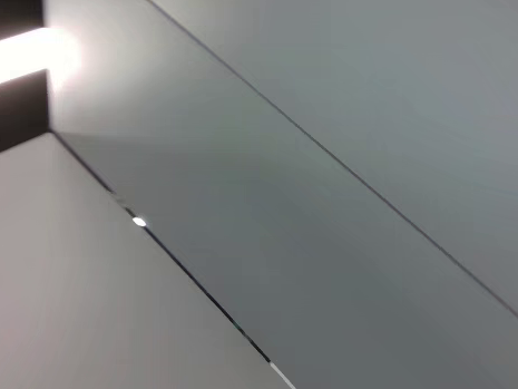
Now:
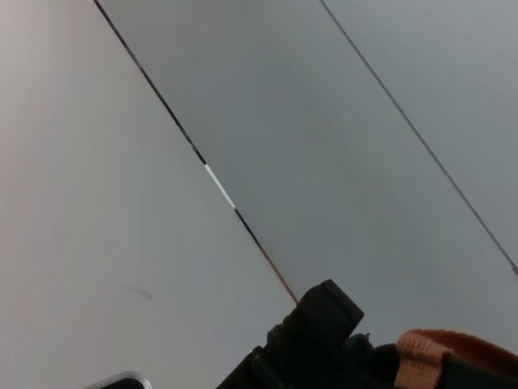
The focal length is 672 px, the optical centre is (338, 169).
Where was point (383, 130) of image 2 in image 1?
[432, 274]
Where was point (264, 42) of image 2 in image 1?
[302, 220]
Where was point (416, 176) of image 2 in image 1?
[474, 312]
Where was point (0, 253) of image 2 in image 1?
out of view
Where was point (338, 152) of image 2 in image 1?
[392, 307]
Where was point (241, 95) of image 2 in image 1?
[288, 275]
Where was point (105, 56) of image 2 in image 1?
[155, 270]
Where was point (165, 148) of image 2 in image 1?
[223, 347]
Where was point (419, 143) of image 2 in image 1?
[469, 277]
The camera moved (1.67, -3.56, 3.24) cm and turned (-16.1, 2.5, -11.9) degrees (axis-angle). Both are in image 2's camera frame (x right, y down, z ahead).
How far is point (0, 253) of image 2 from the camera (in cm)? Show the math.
Match in image 1: out of view, so can't triangulate
Estimated depth ≈ 83.2 cm
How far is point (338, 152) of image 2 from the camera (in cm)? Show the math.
Match in image 1: (392, 307)
Lens distortion: small
With the camera's turn undone = (392, 307) rotated by (16.1, -2.5, 11.9) degrees = (352, 122)
Shift in y = 122 - 152 = -30 px
Pixels from centre = 122 - 169 = -47 px
Depth = (focal length · move down - pixels from centre · move ahead) / shift = (672 · (-3.56) - (-47) · 3.24) / (-30) = (-2392.32 - (-152.28)) / (-30) = -2240.04 / (-30) = 74.7 cm
